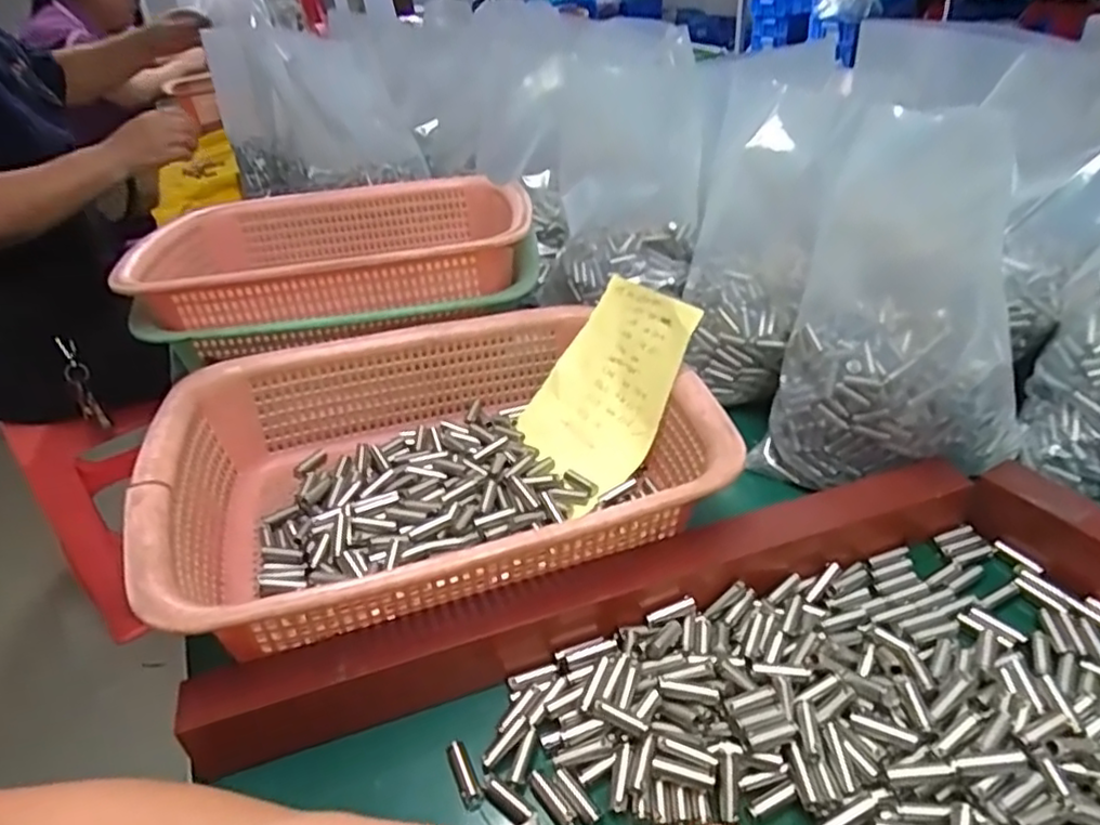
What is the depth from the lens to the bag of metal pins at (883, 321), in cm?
41.6
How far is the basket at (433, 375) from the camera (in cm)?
40.0
